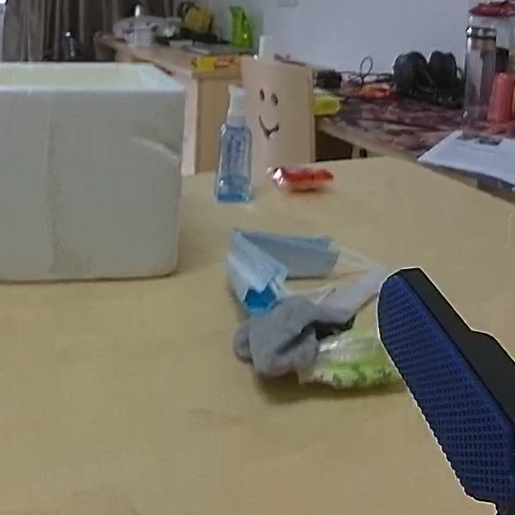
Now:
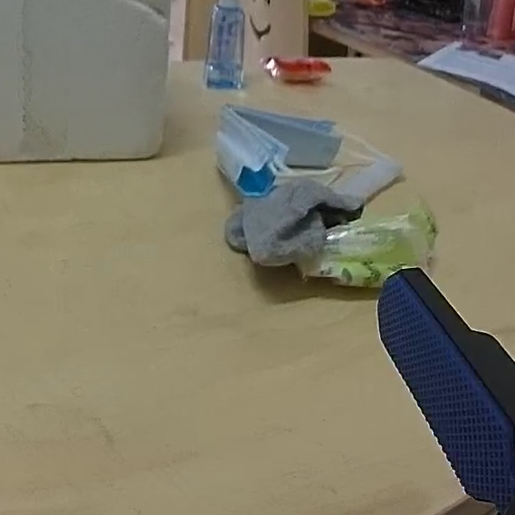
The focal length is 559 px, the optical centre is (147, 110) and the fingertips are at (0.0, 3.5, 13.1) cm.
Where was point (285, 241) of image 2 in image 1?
[282, 355]
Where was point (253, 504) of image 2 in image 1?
out of view
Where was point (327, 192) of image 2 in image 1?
[319, 310]
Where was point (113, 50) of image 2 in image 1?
[131, 183]
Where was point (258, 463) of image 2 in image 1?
out of view
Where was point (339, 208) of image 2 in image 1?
[331, 322]
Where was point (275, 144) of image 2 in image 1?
[276, 266]
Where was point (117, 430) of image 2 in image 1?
[145, 511]
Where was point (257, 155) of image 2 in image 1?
[261, 276]
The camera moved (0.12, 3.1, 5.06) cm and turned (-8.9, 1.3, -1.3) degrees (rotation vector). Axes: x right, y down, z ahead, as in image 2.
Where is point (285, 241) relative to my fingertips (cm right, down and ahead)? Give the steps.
Same point in image 1: (282, 355)
Lens distortion: too large to triangulate
Estimated depth ≈ 25.7 cm
Right of the camera ≈ 6.6 cm
Down from the camera ≈ 6.2 cm
Offset = (right, down, depth) - fingertips = (6.6, 6.2, 25.7) - (0.0, 3.5, 13.1) = (6.6, 2.7, 12.6) cm
Between the fingers? no
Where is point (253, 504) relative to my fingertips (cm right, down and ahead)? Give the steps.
Same point in image 1: out of view, so can't triangulate
Estimated depth ≈ 15.6 cm
Right of the camera ≈ 3.7 cm
Down from the camera ≈ 13.7 cm
Offset = (right, down, depth) - fingertips = (3.7, 13.7, 15.6) - (0.0, 3.5, 13.1) = (3.7, 10.2, 2.5) cm
Between the fingers? no
